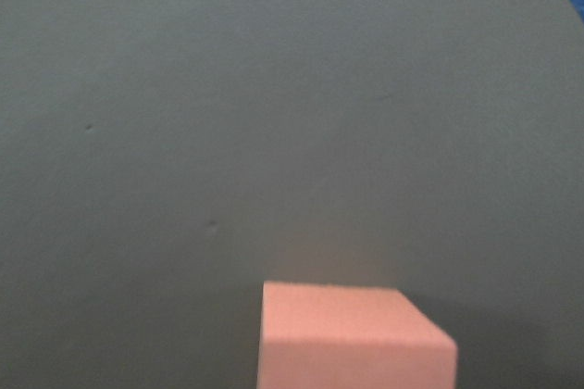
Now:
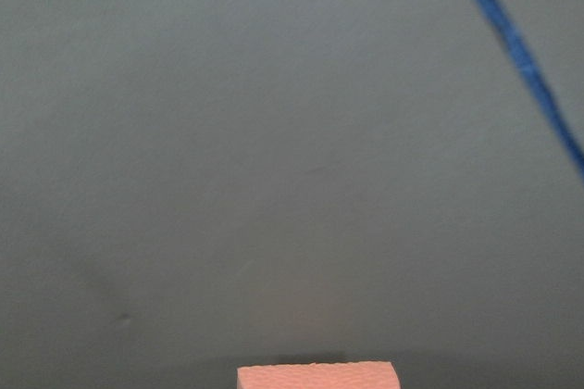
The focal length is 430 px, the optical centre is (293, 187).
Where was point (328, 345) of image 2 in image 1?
[364, 270]
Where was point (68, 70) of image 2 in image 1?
[145, 20]
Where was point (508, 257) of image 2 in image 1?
[530, 197]
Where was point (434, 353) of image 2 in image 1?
[461, 282]
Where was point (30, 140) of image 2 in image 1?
[110, 79]
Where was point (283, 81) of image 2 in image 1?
[328, 32]
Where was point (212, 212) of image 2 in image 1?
[264, 146]
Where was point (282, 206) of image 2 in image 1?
[325, 143]
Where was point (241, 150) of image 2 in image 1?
[290, 92]
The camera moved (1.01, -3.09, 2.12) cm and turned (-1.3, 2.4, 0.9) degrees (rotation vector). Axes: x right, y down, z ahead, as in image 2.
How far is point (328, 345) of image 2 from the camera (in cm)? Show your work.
Same point in image 1: (364, 270)
Lens distortion: small
Corrected for the turn = (364, 270) rotated by (1.3, -2.4, -0.9) degrees = (347, 258)
Shift in y = 258 - 345 = -87 px
Pixels from centre = 258 - 187 = 71 px
Depth = (focal length · move down - pixels from centre · move ahead) / shift = (430 · (-3.09) - 71 · 2.12) / (-87) = (-1328.7 - 150.52) / (-87) = -1479.22 / (-87) = 17.0 cm
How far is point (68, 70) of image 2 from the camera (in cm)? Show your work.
Same point in image 1: (145, 20)
Lens distortion: small
Corrected for the turn = (145, 20) rotated by (1.3, -2.4, -0.9) degrees = (120, 8)
Shift in y = 8 - 70 = -62 px
Pixels from centre = 8 - 187 = -179 px
Depth = (focal length · move down - pixels from centre · move ahead) / shift = (430 · (-3.09) - (-179) · 2.12) / (-62) = (-1328.7 - (-379.48)) / (-62) = -949.22 / (-62) = 15.3 cm
